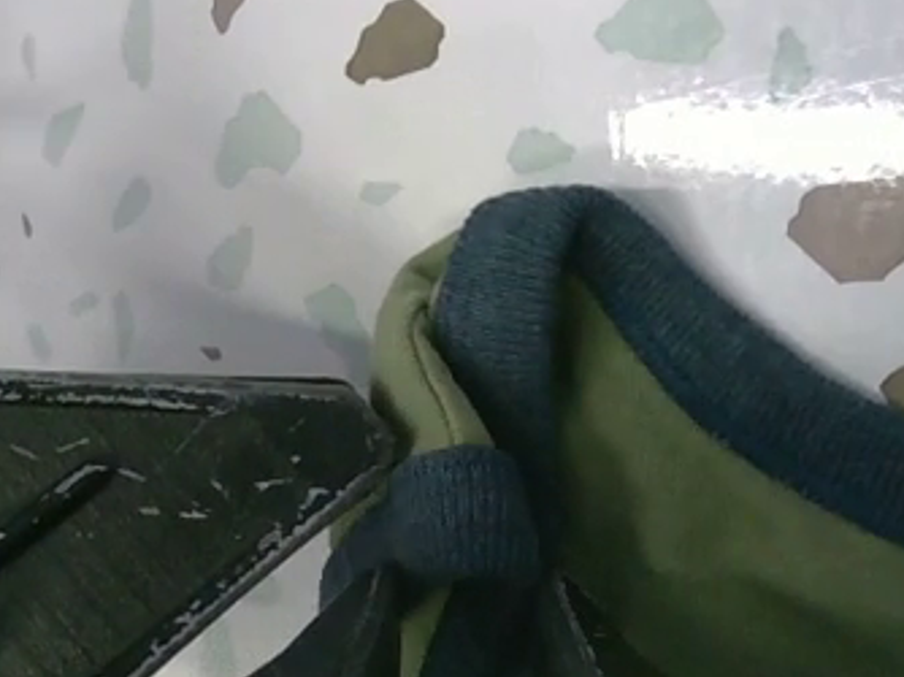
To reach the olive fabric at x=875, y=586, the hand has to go right.
